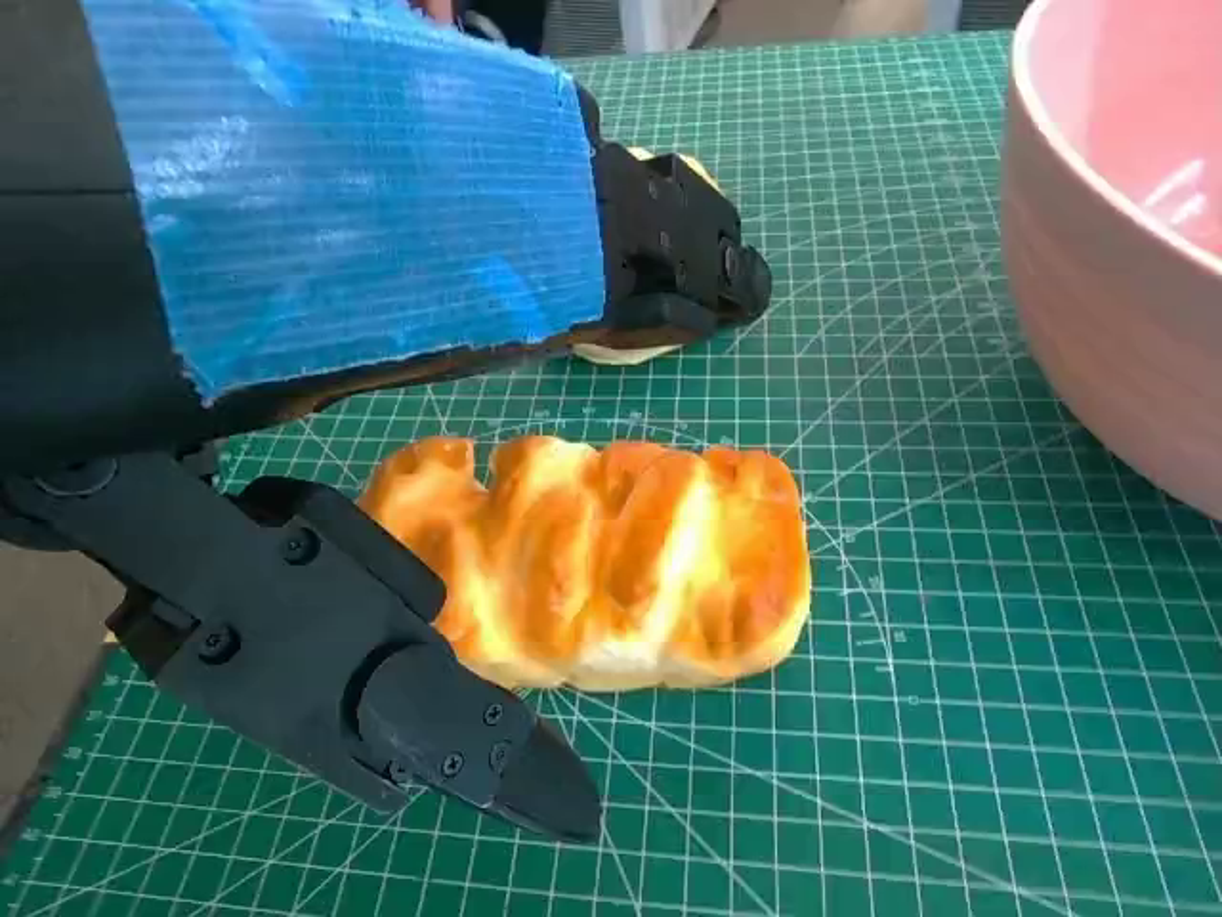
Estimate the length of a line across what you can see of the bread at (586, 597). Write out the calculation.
Actual size ≈ 5.9 cm
Edges: (586, 446), (586, 690)
Apparent size = 690 − 446 = 244 px
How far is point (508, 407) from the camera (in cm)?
25.0
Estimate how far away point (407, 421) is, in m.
0.251
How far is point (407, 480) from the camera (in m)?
0.183
